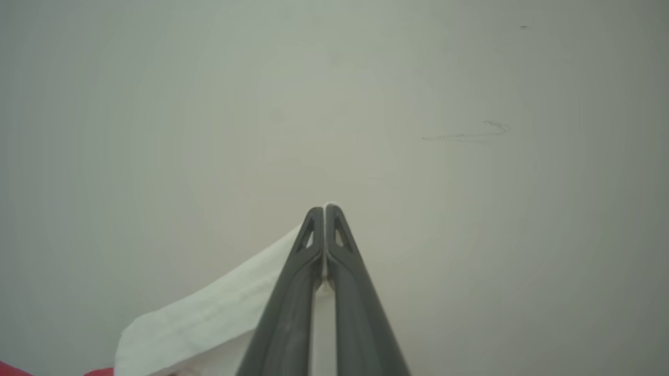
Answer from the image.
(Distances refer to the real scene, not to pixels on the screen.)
The straight-line distance between the spot at [403, 81] and the spot at [226, 105] is 201 mm.
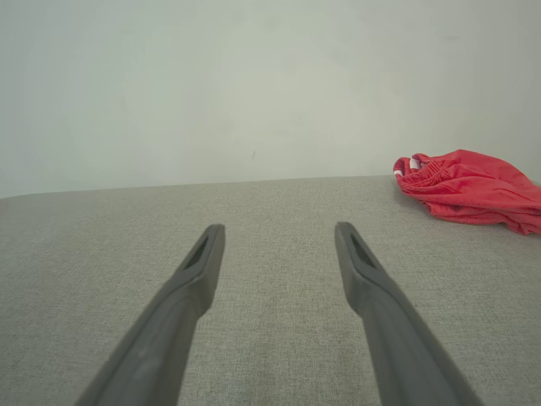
The straight-line distance between the spot at [358, 204] and the spot at [509, 351] is 215 mm.
